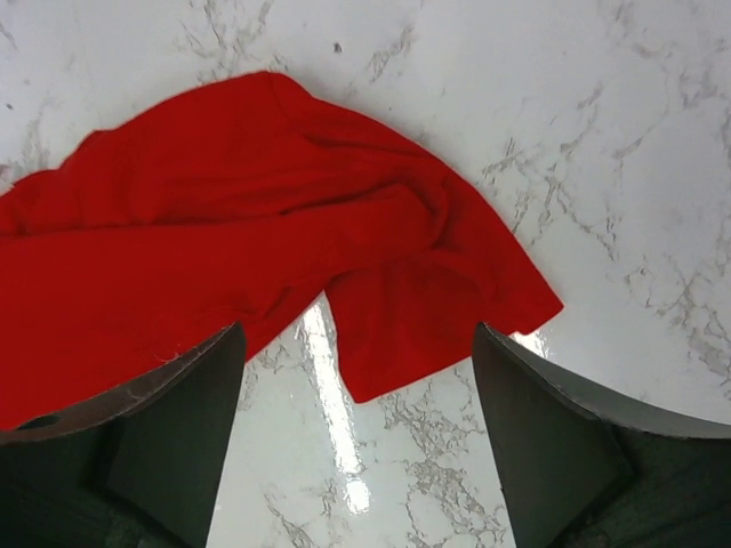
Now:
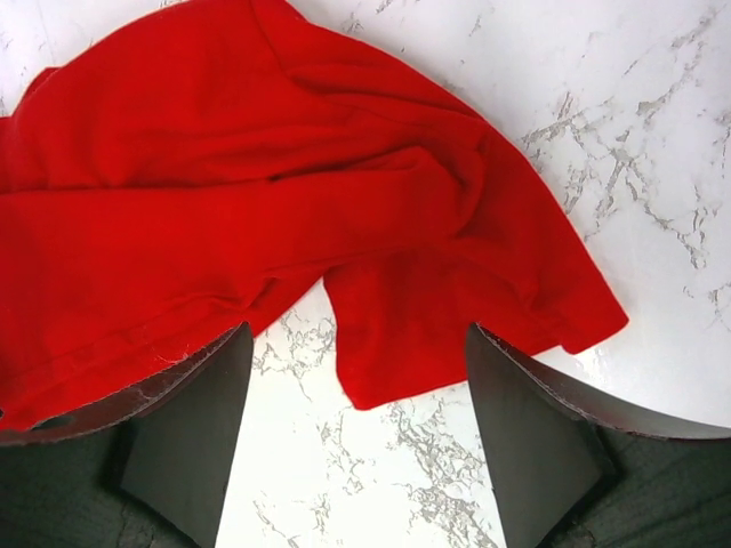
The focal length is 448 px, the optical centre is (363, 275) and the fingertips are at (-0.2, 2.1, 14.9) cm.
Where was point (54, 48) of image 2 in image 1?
[101, 111]
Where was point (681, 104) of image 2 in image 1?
[588, 145]
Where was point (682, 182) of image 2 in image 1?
[596, 198]
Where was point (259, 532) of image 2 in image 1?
[270, 525]
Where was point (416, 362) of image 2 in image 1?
[408, 350]
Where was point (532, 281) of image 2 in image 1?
[490, 281]
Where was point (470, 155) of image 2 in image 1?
[437, 188]
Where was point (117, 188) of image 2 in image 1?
[148, 225]
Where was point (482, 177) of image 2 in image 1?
[447, 204]
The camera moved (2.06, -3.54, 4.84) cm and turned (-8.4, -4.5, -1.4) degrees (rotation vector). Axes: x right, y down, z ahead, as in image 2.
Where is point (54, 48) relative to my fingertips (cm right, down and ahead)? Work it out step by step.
In image 1: (101, 111)
Lens distortion: small
With the camera's turn undone = (101, 111) rotated by (8.4, 4.5, 1.4) degrees = (136, 34)
Shift in x = 136 - 54 = 82 px
Pixels from centre = 136 - 363 = -227 px
Depth = (focal length · move right - pixels from centre · move ahead) / shift = (448 · 2.06 - (-227) · 4.84) / 82 = (922.88 - (-1098.68)) / 82 = 2021.56 / 82 = 24.7 cm
Right of the camera ≈ -17.3 cm
Down from the camera ≈ -12.7 cm
Offset = (right, down, depth) - fingertips = (-17.3, -12.7, 24.7) - (-0.2, 2.1, 14.9) = (-17.1, -14.8, 9.8) cm
Would closing now pinch that exact spot? no
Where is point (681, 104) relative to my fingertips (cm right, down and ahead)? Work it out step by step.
In image 1: (588, 145)
Lens distortion: small
With the camera's turn undone = (588, 145) rotated by (8.4, 4.5, 1.4) degrees = (653, 69)
Shift in y = 69 - 104 = -35 px
Pixels from centre = 69 - 275 = -206 px
Depth = (focal length · move down - pixels from centre · move ahead) / shift = (448 · (-3.54) - (-206) · 4.84) / (-35) = (-1585.92 - (-997.04)) / (-35) = -588.88 / (-35) = 16.8 cm
Right of the camera ≈ 12.1 cm
Down from the camera ≈ -6.5 cm
Offset = (right, down, depth) - fingertips = (12.1, -6.5, 16.8) - (-0.2, 2.1, 14.9) = (12.3, -8.6, 1.9) cm
Would closing now pinch that exact spot? no
